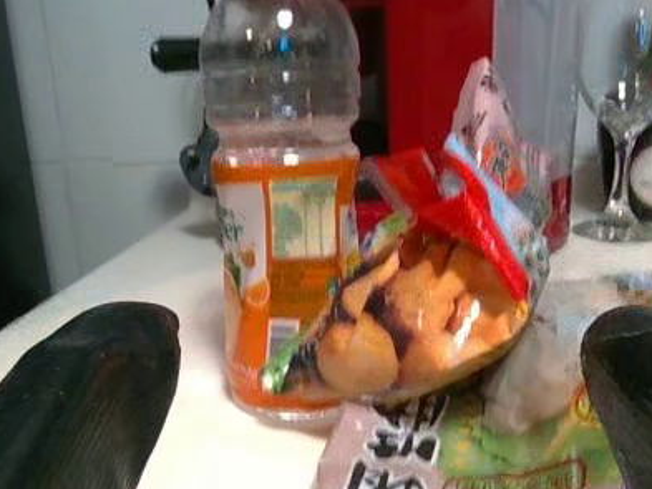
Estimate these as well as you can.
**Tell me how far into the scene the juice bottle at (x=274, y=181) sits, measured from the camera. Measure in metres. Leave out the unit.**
0.22

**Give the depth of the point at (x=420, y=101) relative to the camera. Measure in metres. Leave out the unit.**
0.43

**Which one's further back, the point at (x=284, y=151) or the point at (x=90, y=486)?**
point at (x=284, y=151)

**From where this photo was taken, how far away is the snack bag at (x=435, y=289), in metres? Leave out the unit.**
0.20

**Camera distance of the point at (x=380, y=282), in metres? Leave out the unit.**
0.21

